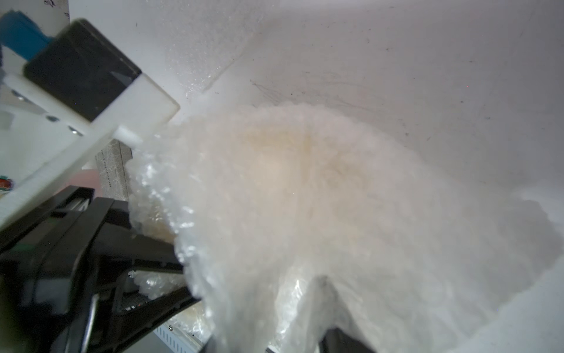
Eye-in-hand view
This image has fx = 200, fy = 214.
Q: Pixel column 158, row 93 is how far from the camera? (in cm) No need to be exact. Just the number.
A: 10
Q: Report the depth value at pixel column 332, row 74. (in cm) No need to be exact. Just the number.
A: 18
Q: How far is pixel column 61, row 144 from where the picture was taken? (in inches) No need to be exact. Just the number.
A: 3
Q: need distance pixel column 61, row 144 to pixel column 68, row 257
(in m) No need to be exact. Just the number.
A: 0.04
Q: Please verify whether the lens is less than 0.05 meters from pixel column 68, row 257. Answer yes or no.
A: no
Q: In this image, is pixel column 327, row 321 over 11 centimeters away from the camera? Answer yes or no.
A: no
